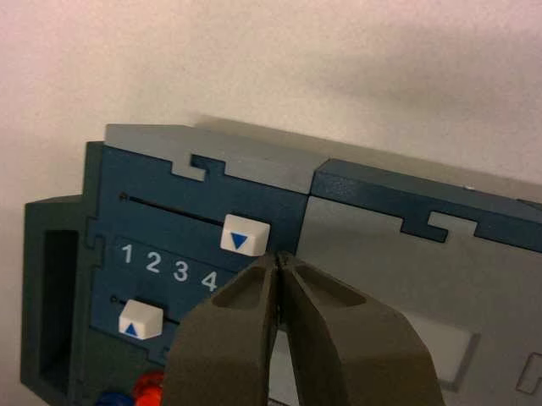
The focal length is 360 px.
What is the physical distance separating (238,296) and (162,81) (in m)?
0.196

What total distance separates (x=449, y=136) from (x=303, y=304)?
0.157 meters

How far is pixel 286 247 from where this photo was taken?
15.3cm

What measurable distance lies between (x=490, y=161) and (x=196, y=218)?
0.541 ft

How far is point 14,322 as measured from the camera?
325 millimetres

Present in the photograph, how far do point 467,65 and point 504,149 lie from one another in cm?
5.0

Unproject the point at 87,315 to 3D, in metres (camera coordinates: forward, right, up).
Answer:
(0.187, -0.098, -0.060)

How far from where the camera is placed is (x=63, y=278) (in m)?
0.203

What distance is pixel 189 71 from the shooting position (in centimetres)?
23.9

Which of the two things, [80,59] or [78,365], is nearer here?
[78,365]

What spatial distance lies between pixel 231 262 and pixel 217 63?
0.459 feet

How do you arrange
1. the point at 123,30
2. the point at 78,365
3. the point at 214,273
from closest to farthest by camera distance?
1. the point at 214,273
2. the point at 78,365
3. the point at 123,30

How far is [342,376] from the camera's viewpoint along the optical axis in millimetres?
70

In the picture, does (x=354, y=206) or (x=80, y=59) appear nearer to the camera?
(x=354, y=206)

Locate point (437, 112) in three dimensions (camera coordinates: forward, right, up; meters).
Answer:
(0.208, 0.094, 0.051)

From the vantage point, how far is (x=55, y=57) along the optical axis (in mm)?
262

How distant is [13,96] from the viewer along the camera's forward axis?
278 millimetres

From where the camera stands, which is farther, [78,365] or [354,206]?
[78,365]

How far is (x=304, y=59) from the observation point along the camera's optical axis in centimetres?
22.0

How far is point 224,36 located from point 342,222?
0.502 ft

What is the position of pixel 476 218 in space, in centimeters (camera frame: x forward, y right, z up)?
(13.4, 7.4, -0.6)

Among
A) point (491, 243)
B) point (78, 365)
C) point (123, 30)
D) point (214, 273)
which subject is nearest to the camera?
point (491, 243)

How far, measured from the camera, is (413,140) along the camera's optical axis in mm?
213
